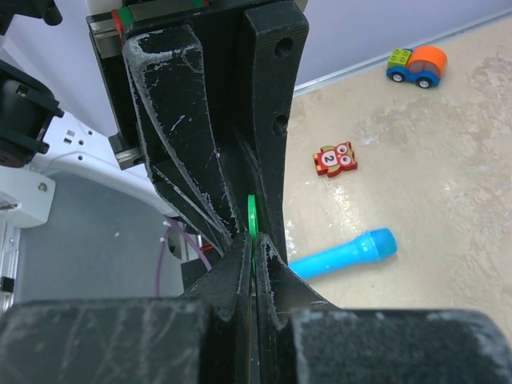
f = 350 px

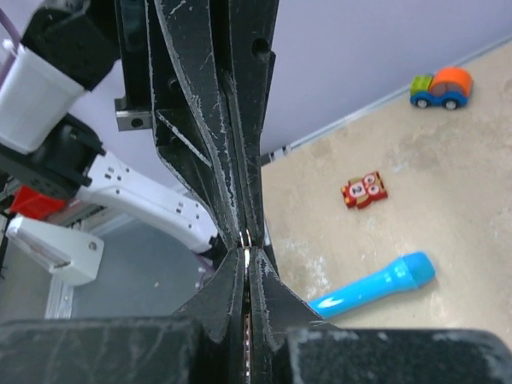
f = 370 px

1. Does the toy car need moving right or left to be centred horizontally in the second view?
Left
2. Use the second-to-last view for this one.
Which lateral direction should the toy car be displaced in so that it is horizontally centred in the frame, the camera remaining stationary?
Left
